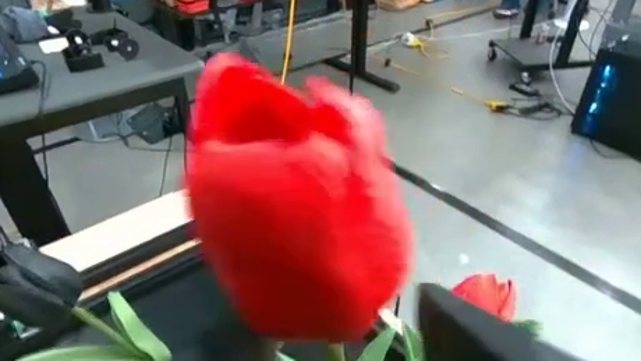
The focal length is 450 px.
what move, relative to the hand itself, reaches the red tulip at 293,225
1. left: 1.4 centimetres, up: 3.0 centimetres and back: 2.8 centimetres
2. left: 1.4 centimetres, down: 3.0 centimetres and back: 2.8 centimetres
1
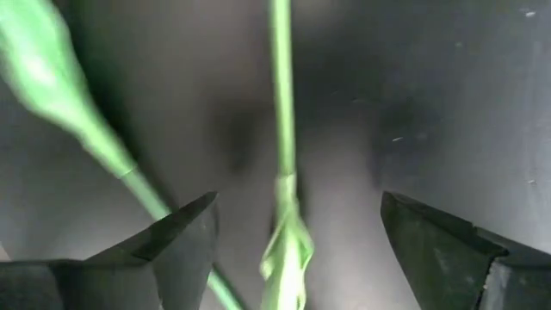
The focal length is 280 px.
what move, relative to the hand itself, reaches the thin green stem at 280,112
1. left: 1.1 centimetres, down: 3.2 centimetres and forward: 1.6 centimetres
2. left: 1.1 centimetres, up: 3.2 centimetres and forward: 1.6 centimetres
2
